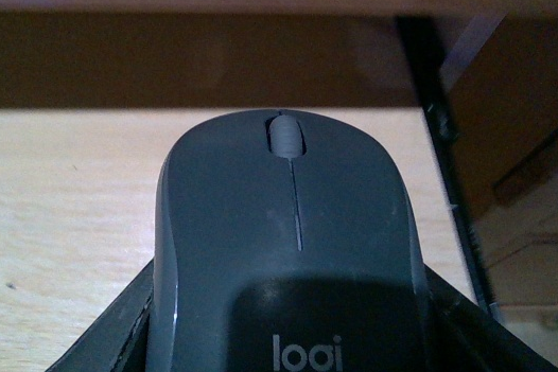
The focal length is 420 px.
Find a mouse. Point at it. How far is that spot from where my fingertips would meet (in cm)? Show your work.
Where the fingertips would meet: pixel (278, 266), depth ~ 10.0 cm
Mouse: pixel (291, 314), depth ~ 7.1 cm
Ahead = object depth - fingertip depth = 7.1 - 10.0 = -2.9 cm
Right of the fingertips ~ 0.0 cm
Down from the fingertips ~ 0.2 cm
Total distance = sqrt(ahead**2 + right**2 + down**2) = sqrt((-2.9)**2 + 0.0**2 + 0.2**2) = 2.9 cm
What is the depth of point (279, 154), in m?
0.090
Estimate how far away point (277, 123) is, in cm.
9.6
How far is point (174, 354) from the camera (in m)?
0.069
